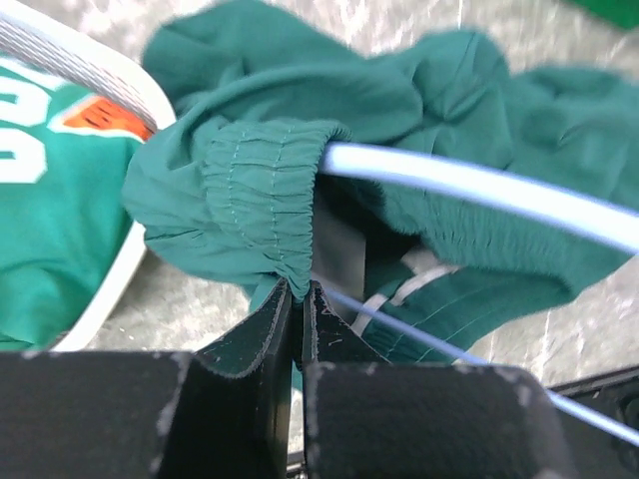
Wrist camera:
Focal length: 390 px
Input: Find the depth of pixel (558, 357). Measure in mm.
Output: Approximately 366 mm.
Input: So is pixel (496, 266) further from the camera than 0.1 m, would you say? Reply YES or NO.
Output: YES
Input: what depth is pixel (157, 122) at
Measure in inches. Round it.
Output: Estimated at 11 in.
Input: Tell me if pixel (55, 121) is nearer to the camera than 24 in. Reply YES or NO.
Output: YES
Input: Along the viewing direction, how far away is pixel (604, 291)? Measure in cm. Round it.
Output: Somewhere near 37 cm.
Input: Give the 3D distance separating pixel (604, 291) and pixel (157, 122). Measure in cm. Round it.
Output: About 42 cm apart.
